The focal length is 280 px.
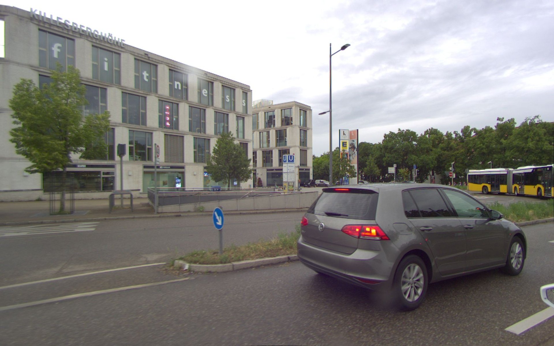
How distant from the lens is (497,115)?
65617mm

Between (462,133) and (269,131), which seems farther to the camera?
(462,133)

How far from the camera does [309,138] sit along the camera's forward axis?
60.8m

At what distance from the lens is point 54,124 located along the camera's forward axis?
13.2m

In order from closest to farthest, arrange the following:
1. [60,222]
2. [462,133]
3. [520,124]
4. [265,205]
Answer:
[60,222], [265,205], [520,124], [462,133]

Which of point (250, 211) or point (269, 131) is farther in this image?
point (269, 131)

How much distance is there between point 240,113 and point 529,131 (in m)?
54.1

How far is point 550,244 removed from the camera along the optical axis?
21.1 feet

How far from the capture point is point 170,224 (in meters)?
10.5

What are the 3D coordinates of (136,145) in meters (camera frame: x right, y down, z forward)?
(-19.34, -3.83, 38.42)

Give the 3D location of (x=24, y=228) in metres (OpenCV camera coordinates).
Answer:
(-8.31, 1.68, 9.26)

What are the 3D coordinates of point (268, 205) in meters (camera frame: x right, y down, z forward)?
(-0.62, 1.71, 16.51)

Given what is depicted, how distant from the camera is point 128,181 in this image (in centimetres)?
3146

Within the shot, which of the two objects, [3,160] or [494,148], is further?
[494,148]

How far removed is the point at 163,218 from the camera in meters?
11.7

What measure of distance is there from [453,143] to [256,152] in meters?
49.8

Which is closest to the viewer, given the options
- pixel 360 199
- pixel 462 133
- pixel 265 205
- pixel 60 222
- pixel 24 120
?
pixel 360 199

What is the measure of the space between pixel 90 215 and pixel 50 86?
613 centimetres

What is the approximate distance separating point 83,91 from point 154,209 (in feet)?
21.6

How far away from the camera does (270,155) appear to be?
59871 mm

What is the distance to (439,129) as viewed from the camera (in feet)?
255

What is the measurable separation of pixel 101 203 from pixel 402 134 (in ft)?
216

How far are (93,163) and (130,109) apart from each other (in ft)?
41.6
